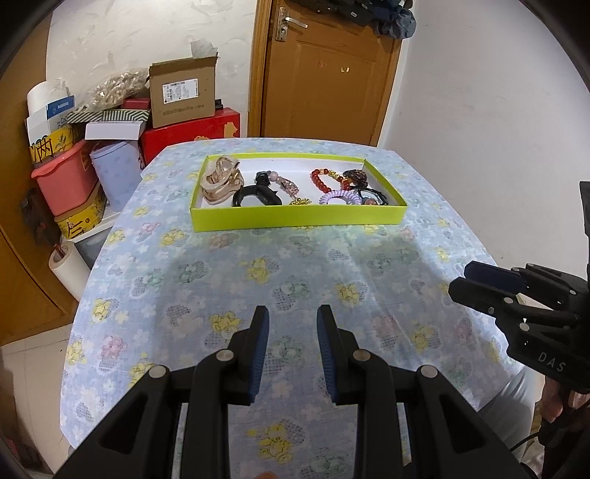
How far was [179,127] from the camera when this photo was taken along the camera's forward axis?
659mm

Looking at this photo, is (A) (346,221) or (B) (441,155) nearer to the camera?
(A) (346,221)

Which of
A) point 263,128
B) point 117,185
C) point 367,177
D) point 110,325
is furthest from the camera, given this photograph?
point 263,128

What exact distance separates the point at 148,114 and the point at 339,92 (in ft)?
3.11

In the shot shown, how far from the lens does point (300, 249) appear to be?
24.4 cm

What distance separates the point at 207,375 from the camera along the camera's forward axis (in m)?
0.07

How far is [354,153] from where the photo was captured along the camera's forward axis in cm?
47.5

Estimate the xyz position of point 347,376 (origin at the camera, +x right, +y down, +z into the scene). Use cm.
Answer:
(2.0, 4.4, 7.0)

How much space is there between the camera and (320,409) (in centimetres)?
13.6

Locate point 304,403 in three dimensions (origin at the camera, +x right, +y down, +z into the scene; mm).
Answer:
(9, 110, 139)

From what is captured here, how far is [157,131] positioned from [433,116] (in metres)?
1.43

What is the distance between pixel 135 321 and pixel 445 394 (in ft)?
0.73

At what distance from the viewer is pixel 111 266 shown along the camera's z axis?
198 mm

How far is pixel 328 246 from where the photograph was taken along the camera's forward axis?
25.1 cm

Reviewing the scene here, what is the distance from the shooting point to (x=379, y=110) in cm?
118.0

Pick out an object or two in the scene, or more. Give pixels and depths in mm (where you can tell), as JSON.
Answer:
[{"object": "cardboard carton", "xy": [183, 94], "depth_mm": 590}, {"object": "pale blue floral cloth", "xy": [288, 280], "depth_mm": 216}, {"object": "lilac coil hair tie", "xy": [344, 195]}, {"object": "red bead bracelet", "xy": [323, 181]}, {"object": "black band", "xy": [256, 197]}, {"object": "wooden door", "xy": [325, 66], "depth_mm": 834}]

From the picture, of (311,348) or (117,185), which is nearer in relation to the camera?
(311,348)

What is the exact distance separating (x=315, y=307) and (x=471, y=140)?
4.364 feet
